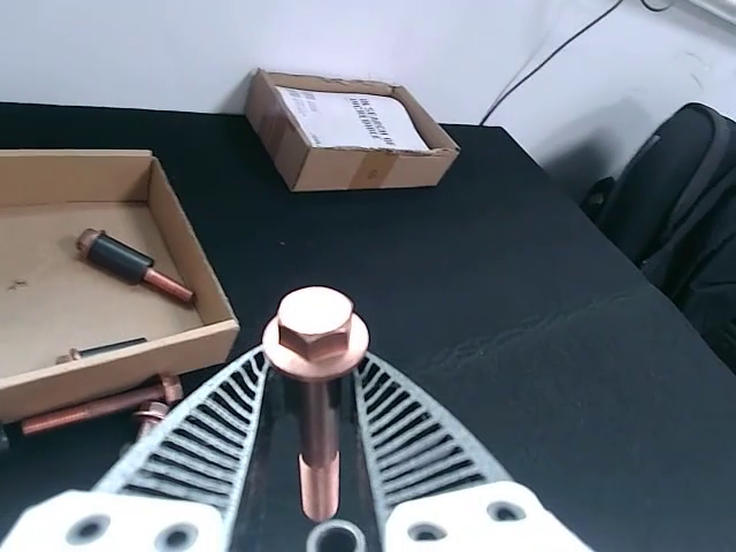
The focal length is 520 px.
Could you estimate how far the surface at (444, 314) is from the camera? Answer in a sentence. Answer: The distance between the lens and the surface at (444, 314) is 437 millimeters.
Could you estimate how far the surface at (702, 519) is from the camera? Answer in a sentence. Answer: The distance between the lens and the surface at (702, 519) is 408 millimeters.
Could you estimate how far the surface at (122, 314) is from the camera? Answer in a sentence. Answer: The distance between the lens and the surface at (122, 314) is 319 millimeters.
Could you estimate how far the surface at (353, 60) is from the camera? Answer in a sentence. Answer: The distance between the lens and the surface at (353, 60) is 542 millimeters.
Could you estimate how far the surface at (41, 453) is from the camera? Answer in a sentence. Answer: The distance between the lens and the surface at (41, 453) is 253 millimeters.
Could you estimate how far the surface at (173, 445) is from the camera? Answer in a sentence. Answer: The distance between the lens and the surface at (173, 445) is 92 millimeters.
